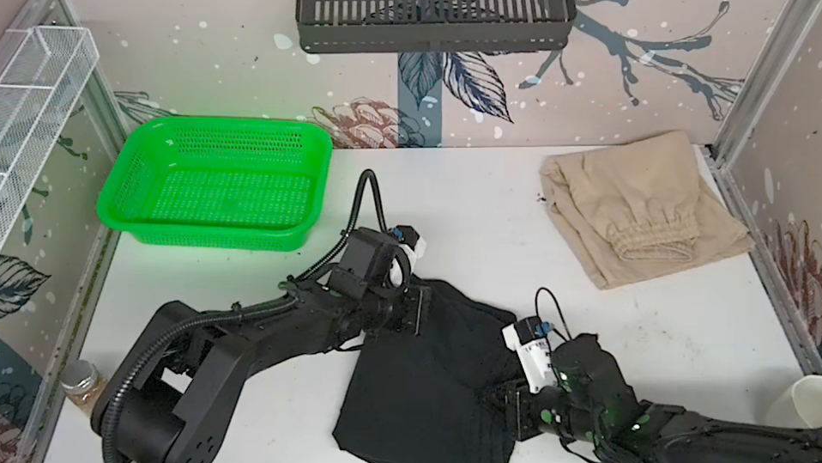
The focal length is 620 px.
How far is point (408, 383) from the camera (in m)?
0.885
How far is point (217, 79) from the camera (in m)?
1.137
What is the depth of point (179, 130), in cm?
116.9
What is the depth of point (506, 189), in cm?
117.1
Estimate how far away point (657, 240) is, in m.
1.051
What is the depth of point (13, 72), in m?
0.852
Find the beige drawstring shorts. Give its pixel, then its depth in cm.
(631, 209), 107.7 cm
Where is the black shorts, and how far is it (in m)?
(431, 407), 0.879 m
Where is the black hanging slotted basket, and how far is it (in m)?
(377, 5), 1.074 m
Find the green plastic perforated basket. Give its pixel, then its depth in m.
(206, 183), 1.190 m
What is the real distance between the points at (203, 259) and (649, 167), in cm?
81.6
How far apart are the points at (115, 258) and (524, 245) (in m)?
0.710
